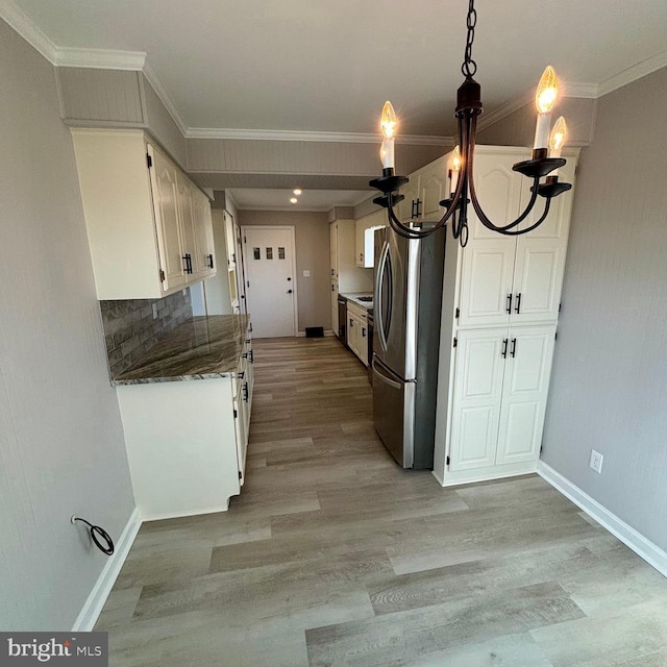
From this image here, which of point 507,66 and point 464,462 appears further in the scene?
point 464,462

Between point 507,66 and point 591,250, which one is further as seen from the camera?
point 591,250

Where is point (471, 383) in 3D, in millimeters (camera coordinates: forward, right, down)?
(2312, 905, 324)

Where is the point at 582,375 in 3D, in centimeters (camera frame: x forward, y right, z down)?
(220, 155, 26)

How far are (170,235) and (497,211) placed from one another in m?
1.95

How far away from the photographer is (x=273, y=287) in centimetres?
662

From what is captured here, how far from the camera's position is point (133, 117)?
1640 mm

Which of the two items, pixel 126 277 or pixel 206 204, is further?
pixel 206 204

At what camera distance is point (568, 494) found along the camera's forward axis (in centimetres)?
230

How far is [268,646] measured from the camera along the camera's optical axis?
4.73 ft

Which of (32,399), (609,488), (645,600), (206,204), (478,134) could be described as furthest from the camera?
(206,204)

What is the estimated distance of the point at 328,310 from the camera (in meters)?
6.90

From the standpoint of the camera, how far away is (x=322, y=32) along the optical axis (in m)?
1.47

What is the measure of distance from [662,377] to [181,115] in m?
3.08

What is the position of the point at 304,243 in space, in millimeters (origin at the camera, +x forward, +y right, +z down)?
(6582, -534, -1681)

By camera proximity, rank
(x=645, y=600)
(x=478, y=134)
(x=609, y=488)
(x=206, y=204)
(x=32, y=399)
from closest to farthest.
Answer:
(x=32, y=399)
(x=645, y=600)
(x=609, y=488)
(x=478, y=134)
(x=206, y=204)

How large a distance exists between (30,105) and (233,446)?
185 cm

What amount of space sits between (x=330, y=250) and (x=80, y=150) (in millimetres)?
5104

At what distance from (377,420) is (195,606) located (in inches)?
71.4

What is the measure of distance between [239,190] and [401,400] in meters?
3.57

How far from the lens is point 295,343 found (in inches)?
246

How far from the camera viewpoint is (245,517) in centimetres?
216

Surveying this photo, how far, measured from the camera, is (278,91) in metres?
1.95
